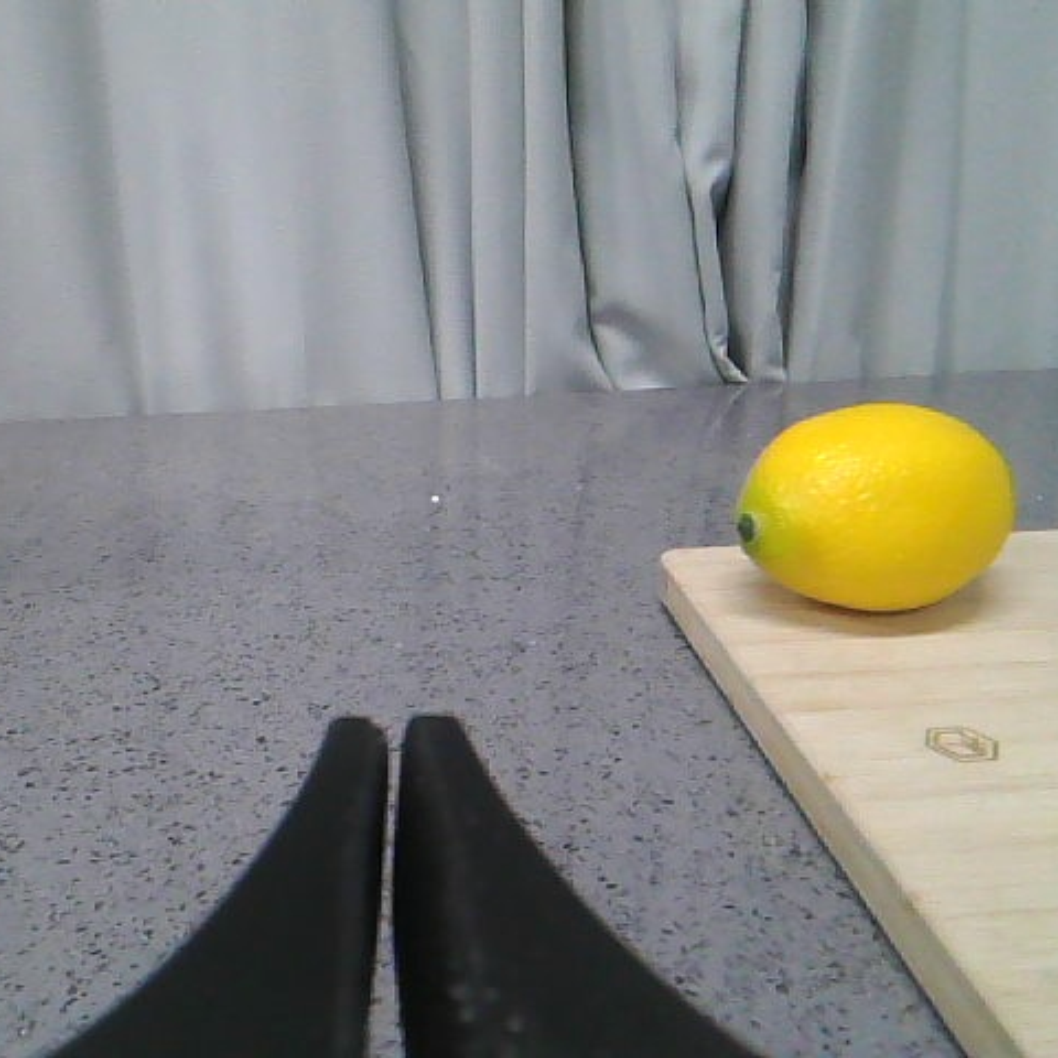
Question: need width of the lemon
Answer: 0.080 m

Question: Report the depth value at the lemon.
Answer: 0.314 m

